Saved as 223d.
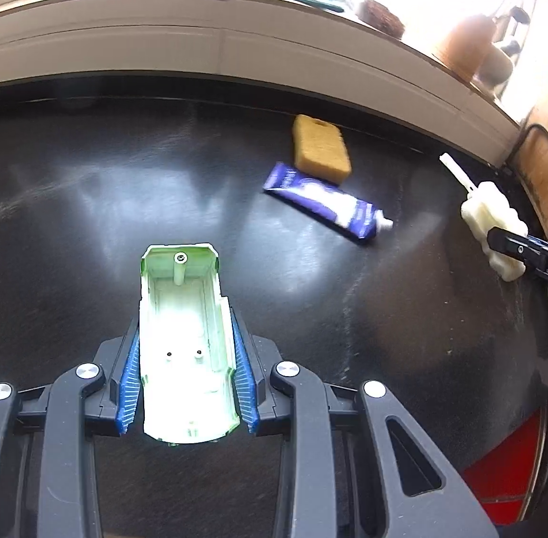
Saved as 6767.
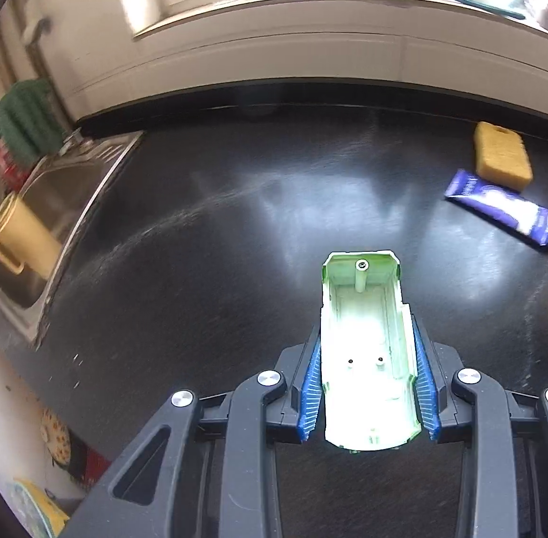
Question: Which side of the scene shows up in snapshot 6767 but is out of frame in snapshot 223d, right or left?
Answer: Left

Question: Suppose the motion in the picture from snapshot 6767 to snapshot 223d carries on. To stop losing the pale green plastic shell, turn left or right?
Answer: Left

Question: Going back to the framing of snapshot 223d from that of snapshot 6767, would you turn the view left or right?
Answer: Right

